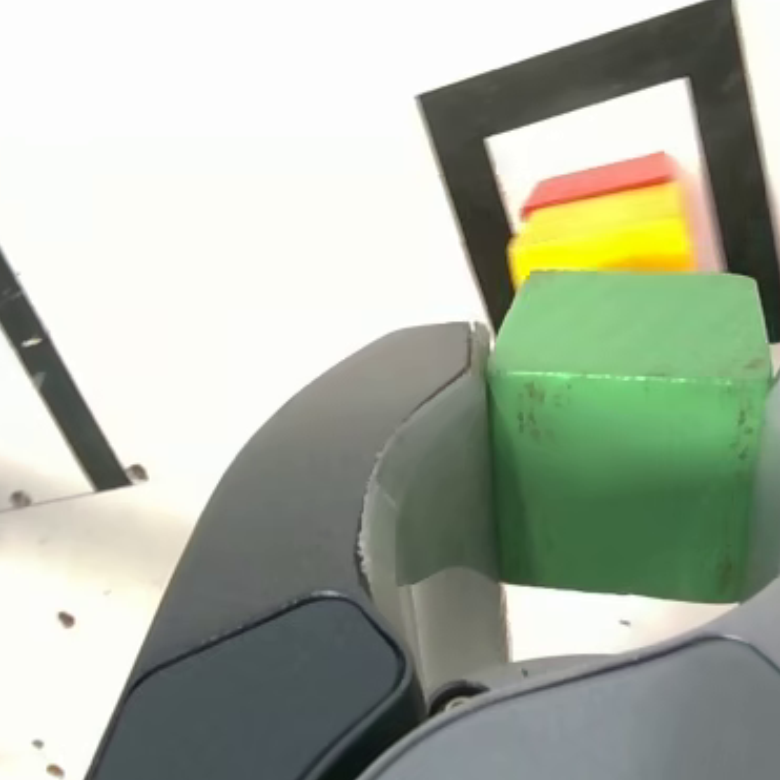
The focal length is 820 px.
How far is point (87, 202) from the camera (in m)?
0.291
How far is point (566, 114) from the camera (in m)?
0.250
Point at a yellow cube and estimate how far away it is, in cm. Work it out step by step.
Location: (633, 230)
Endpoints: (510, 255), (686, 225)
Size in pixels = √((686 - 510)² + (255 - 225)²) = 179 px
Actual size ≈ 4.0 cm
Distance = focal length × actual size / size in pixels = 820 × 4.0 / 179 = 18.3 cm
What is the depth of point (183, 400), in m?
0.321
